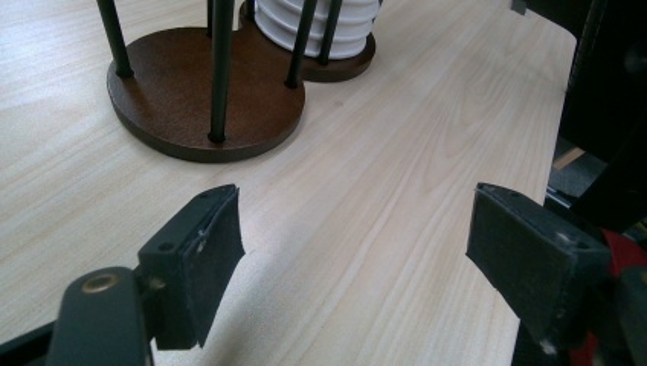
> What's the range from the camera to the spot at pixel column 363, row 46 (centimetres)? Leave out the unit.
24.8
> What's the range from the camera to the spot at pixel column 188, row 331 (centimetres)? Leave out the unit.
6.7
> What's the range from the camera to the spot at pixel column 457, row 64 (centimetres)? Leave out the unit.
30.6
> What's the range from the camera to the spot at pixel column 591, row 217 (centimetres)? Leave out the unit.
43.9
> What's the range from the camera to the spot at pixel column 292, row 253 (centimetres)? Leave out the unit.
15.5
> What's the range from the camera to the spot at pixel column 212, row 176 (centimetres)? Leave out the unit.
16.7
